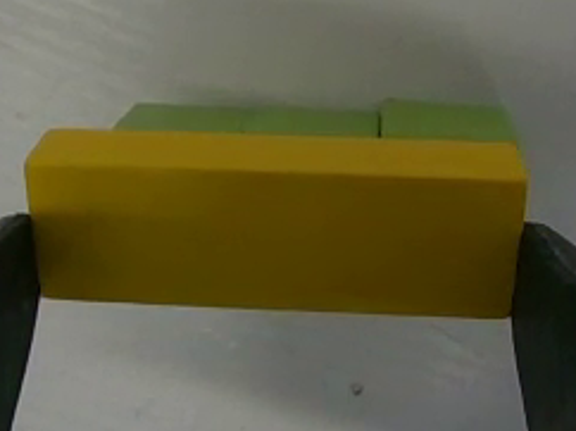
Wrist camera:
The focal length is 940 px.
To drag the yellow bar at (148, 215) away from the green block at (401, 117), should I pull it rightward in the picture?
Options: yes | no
no

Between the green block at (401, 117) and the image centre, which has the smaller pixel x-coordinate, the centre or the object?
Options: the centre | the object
the centre

